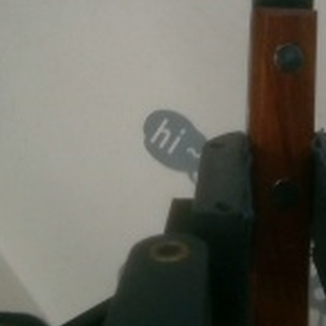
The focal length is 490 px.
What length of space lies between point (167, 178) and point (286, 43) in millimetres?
104

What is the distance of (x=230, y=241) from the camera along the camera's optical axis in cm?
6.9

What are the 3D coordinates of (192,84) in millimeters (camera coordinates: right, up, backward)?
(12, 30, -184)

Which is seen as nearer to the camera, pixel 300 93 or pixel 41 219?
pixel 300 93

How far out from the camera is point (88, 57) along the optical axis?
0.21 metres

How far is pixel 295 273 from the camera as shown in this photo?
8.6cm

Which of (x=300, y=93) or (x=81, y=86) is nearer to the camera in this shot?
(x=300, y=93)

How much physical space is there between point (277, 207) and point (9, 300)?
5.09 inches

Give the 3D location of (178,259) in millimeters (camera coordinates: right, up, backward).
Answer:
(2, -13, -65)

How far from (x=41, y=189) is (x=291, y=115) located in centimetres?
13.8

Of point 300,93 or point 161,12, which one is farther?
point 161,12

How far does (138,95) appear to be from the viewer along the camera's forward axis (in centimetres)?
19.3

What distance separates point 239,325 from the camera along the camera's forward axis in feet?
0.24

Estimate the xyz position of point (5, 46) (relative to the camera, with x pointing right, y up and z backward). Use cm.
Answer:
(-7.0, 5.3, -23.2)

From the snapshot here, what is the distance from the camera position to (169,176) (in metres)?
0.18

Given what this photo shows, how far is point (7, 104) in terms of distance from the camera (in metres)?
0.22

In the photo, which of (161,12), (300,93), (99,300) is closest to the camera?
(300,93)

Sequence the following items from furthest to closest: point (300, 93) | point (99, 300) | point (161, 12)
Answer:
point (161, 12) > point (99, 300) > point (300, 93)

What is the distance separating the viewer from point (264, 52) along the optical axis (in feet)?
0.26

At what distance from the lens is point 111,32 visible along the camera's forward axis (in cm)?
20.8

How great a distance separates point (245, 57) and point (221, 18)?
0.02m

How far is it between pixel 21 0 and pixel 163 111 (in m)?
0.10
